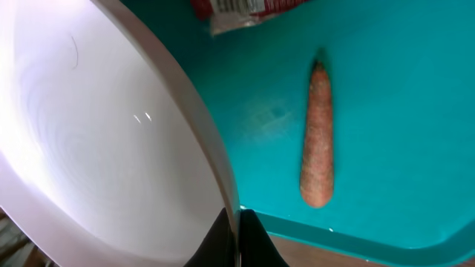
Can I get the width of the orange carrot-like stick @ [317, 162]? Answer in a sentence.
The estimated width of the orange carrot-like stick @ [317, 162] is 0.7 in.

